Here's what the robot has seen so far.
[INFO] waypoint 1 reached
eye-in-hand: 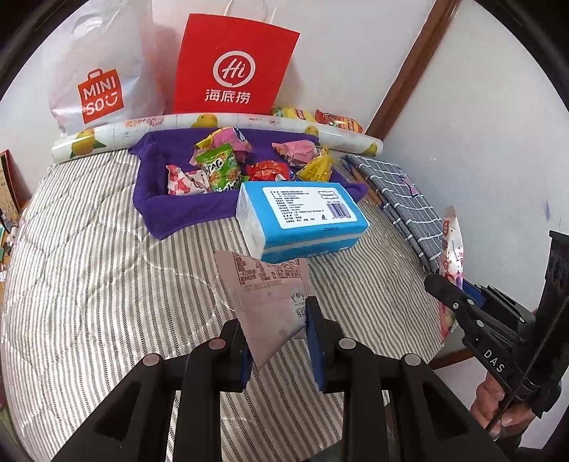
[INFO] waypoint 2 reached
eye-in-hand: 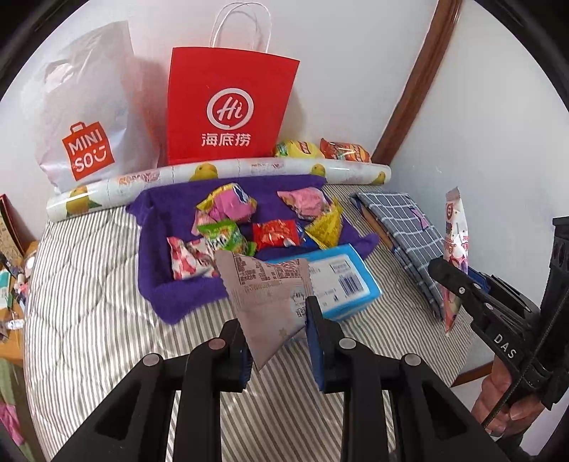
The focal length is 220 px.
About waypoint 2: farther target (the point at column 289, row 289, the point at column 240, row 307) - The point at column 289, row 289
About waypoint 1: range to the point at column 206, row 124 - 350 millimetres
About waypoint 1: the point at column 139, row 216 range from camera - 241 millimetres
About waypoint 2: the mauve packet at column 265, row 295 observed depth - 100 millimetres
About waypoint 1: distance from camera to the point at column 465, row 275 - 502 millimetres
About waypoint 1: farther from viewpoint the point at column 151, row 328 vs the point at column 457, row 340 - The point at column 457, row 340
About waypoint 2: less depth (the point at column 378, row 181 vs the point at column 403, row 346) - The point at column 403, row 346
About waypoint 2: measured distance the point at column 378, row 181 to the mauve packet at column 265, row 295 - 605 millimetres
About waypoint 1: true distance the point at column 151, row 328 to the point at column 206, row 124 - 358 millimetres
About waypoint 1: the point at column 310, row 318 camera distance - 102 millimetres
